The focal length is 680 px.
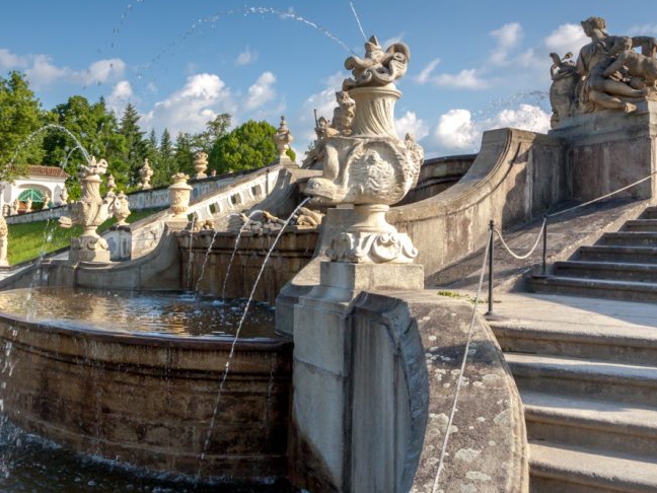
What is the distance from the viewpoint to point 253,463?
6.40 m

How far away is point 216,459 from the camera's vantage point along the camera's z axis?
637 centimetres

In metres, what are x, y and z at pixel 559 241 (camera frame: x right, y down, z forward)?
(2.87, -0.06, 8.79)

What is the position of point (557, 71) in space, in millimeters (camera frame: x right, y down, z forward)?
(3765, -2901, 11517)

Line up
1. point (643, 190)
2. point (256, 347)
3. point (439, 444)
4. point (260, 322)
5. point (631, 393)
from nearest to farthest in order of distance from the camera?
point (439, 444) < point (631, 393) < point (256, 347) < point (260, 322) < point (643, 190)

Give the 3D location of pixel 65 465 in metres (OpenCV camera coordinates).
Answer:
(-2.62, 2.17, 6.68)

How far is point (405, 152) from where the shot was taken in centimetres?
570

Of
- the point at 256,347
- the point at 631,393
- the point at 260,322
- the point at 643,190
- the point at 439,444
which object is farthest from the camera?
the point at 643,190

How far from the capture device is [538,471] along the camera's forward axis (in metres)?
3.88

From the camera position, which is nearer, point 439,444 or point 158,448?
point 439,444

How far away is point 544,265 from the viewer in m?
8.17

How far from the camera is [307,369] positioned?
599cm

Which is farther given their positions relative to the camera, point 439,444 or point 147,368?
point 147,368

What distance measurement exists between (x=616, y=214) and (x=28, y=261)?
1927 cm

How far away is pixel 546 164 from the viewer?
10704 mm

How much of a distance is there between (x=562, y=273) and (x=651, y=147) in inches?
115

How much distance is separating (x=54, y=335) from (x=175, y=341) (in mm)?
1688

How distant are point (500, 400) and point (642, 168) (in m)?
7.53

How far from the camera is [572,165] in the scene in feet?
35.9

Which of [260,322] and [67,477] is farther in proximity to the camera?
[260,322]

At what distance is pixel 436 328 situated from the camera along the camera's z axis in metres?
4.39

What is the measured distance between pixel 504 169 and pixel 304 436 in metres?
5.55

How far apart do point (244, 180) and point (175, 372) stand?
19.0 metres
